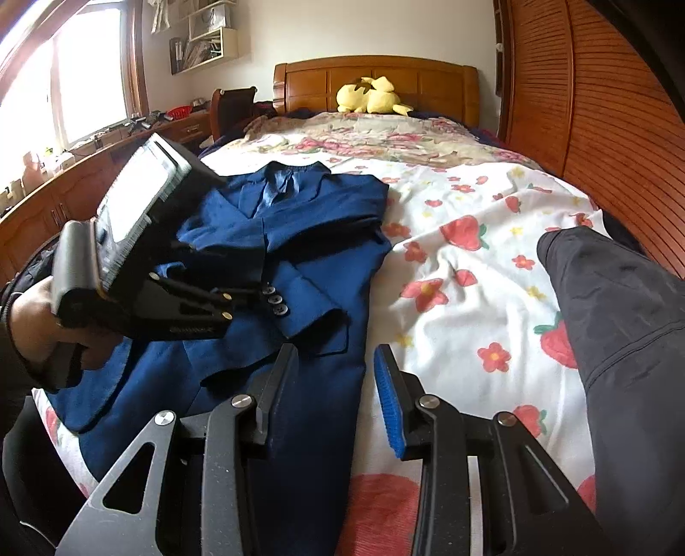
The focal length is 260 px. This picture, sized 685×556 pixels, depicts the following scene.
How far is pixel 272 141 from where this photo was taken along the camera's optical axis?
0.98m

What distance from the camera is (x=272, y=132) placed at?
3.952 ft

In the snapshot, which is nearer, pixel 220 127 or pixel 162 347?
pixel 162 347

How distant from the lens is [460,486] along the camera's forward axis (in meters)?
0.04

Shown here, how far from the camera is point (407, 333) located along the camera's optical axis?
227mm

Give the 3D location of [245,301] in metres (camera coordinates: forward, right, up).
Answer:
(0.235, -0.085, -0.014)

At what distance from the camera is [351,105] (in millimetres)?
1283

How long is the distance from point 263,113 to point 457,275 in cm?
163.1

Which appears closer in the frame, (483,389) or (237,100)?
(483,389)

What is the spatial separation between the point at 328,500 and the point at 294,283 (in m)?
0.20

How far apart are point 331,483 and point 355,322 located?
0.13 metres

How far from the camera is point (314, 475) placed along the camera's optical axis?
0.13 meters

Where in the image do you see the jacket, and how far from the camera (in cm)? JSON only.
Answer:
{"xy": [317, 265], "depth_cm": 28.8}

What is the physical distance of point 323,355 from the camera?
0.651 ft

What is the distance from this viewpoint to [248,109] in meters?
1.25

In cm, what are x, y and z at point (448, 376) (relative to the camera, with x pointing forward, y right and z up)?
(18.9, 8.8, -7.2)

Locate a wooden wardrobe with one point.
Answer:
(600, 107)

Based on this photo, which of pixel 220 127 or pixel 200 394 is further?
pixel 220 127

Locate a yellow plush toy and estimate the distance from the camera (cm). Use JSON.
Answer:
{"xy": [373, 96], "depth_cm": 123.0}

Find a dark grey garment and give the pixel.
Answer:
[621,325]

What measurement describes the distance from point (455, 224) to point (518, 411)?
0.917ft
